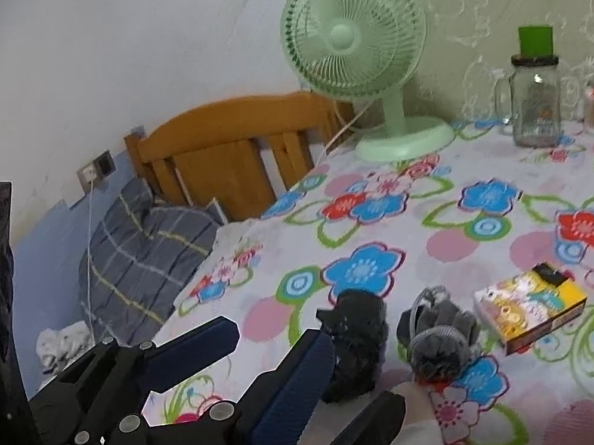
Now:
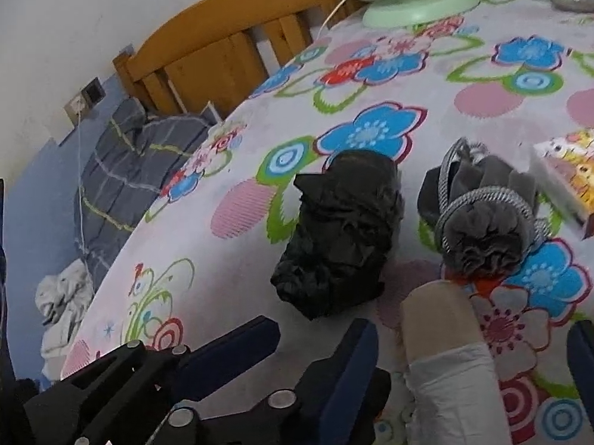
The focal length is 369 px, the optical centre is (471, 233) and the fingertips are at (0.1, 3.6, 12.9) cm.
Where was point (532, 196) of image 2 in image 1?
[469, 330]
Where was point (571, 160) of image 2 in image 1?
[498, 303]
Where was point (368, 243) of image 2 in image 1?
[364, 357]
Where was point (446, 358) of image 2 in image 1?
[411, 428]
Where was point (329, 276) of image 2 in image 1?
[339, 377]
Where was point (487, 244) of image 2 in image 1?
[437, 361]
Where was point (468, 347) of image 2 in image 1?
[425, 421]
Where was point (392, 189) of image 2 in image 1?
[380, 319]
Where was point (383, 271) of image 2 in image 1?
[374, 375]
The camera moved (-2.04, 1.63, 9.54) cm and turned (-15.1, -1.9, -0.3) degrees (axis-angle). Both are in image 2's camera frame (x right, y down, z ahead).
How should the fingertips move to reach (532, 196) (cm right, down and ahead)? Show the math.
Same point in image 1: (469, 330)
Lens distortion: small
Without the rotation = (469, 330) rotated by (15.1, 1.9, 0.3) degrees = (481, 231)
Parallax in x = 481 - 532 = -51 px
Pixels from centre = 481 - 471 = 10 px
Depth = (focal length × move right - pixels from centre × move ahead) / parallax = (369 × (-2.04) - 10 × 9.54) / (-51) = (-752.76 - 95.4) / (-51) = -848.16 / (-51) = 16.6 cm
Right of the camera = (x - centre x) × depth / focal length = (532 - 471) × 16.6 / 369 = 2.7 cm
Down from the camera = (y - centre y) × depth / focal length = (196 - 233) × 16.6 / 369 = -1.7 cm
Offset = (right, down, depth) - fingertips = (2.7, -1.7, 16.6) - (0.1, 3.6, 12.9) = (2.6, -5.3, 3.7) cm
If I closed now, would that point be between the fingertips? no
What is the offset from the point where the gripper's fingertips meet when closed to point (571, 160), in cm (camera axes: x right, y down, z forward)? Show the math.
Same point in image 1: (498, 303)
Lens distortion: small
Without the rotation = (498, 303) rotated by (15.1, 1.9, 0.3) degrees = (510, 205)
Parallax in x = 510 - 571 = -61 px
Pixels from centre = 510 - 471 = 39 px
Depth = (focal length × move right - pixels from centre × move ahead) / parallax = (369 × (-2.04) - 39 × 9.54) / (-61) = (-752.76 - 372.06) / (-61) = -1124.82 / (-61) = 18.4 cm
Right of the camera ≈ 5.2 cm
Down from the camera ≈ -3.8 cm
Offset = (right, down, depth) - fingertips = (5.2, -3.8, 18.4) - (0.1, 3.6, 12.9) = (5.1, -7.4, 5.5) cm
If I closed now, would that point be between the fingertips? no
